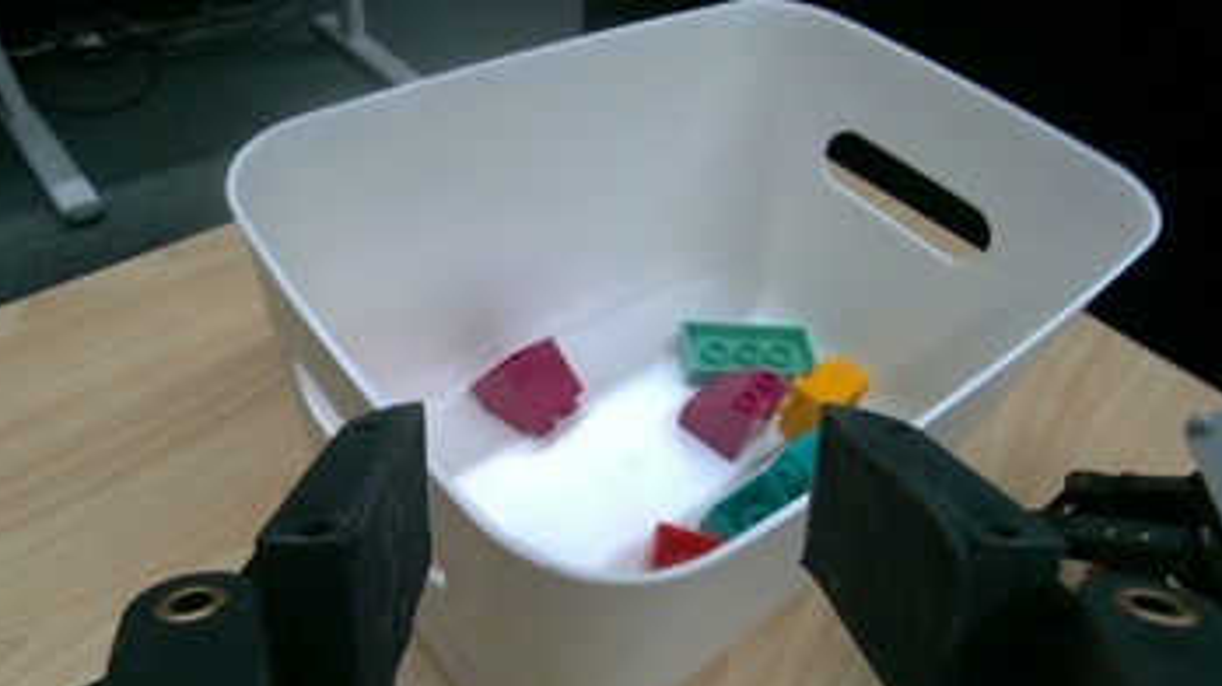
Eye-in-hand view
- If a cloth were dragged sideways across the view toward the left, which would be the final one it met, the magenta brick at column 733, row 414 or the dark red sloped brick at column 533, row 383?
- the dark red sloped brick
- From the camera's view, which side of the teal brick at column 765, row 495 faces away from the dark red sloped brick at column 533, row 383, right or left, so a sideways reach there won't hit the dark red sloped brick at column 533, row 383?
- right
